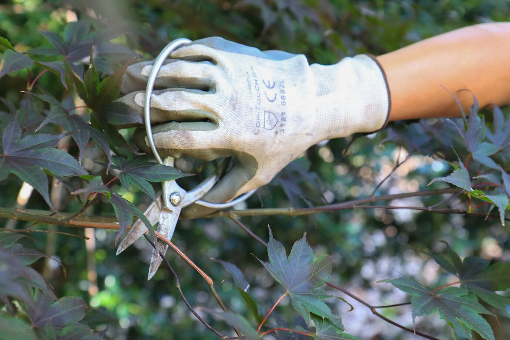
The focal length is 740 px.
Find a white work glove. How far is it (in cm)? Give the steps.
Position in the image: (254, 109)
Endpoints: (121, 100), (388, 100)
Span in the image = 388 − 121 = 267 px
Actual span ≈ 20.4 cm
Depth = focal length × actual span ÷ span in the image = 740 × 20.4 ÷ 267 = 56.5 cm
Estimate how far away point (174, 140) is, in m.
0.541
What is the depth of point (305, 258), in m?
0.510
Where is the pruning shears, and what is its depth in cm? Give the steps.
Position in the image: (170, 187)
Endpoints: (149, 279), (174, 40)
Span in the image = √((174 − 149)² + (279 − 40)²) = 240 px
Actual span ≈ 17.7 cm
Depth = focal length × actual span ÷ span in the image = 740 × 17.7 ÷ 240 = 54.6 cm
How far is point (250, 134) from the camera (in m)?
0.556
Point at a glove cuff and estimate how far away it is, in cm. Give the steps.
Position in the image: (351, 97)
Endpoints: (332, 137), (370, 55)
Span in the image = √((370 − 332)² + (137 − 55)²) = 90 px
Actual span ≈ 7.4 cm
Depth = focal length × actual span ÷ span in the image = 740 × 7.4 ÷ 90 = 60.8 cm
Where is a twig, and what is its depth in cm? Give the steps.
Position in the image: (327, 206)
Endpoints: (205, 216), (462, 191)
Span in the image = √((462 − 205)² + (216 − 191)²) = 258 px
Actual span ≈ 21.6 cm
Depth = focal length × actual span ÷ span in the image = 740 × 21.6 ÷ 258 = 62.0 cm
